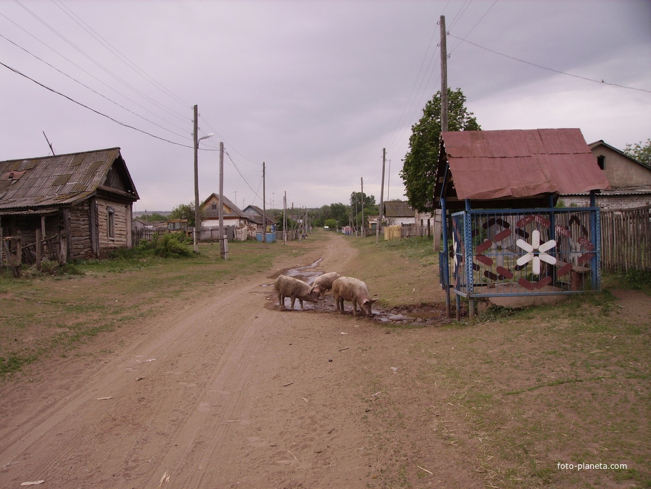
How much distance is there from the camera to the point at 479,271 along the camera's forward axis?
890 centimetres

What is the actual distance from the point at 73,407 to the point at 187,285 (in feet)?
35.3

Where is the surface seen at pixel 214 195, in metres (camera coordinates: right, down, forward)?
(-16.01, -7.06, 59.16)

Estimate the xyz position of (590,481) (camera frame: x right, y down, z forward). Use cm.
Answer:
(210, 187, 326)

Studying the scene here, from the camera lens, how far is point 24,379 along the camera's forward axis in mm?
6191

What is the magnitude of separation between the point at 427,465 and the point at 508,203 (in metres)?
8.29

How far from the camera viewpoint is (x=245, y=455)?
4.12 metres

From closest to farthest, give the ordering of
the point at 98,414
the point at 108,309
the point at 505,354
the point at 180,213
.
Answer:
the point at 98,414 → the point at 505,354 → the point at 108,309 → the point at 180,213

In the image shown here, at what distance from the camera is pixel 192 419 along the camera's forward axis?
494 centimetres

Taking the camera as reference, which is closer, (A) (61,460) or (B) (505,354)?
(A) (61,460)

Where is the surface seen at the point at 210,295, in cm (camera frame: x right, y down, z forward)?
(-393, 175, 1402)

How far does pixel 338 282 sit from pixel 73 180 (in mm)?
17398

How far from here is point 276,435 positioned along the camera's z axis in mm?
4527

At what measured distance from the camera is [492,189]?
8367 millimetres

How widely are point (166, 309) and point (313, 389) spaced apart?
23.5 feet

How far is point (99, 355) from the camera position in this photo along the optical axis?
7.43 meters

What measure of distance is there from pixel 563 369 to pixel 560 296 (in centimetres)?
377

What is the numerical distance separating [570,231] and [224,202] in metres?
51.9

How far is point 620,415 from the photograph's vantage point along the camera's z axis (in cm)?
412

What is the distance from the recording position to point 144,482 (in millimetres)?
3727

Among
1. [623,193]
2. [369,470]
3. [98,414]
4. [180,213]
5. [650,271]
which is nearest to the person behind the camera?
[369,470]

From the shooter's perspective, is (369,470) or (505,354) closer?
(369,470)
